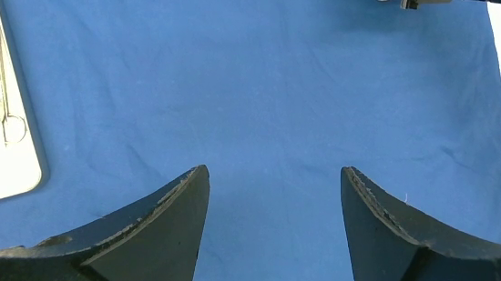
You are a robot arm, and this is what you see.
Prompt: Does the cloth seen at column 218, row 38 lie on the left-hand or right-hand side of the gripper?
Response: left

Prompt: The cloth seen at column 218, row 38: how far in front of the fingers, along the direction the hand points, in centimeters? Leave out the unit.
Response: 23

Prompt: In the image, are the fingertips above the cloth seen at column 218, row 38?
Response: no

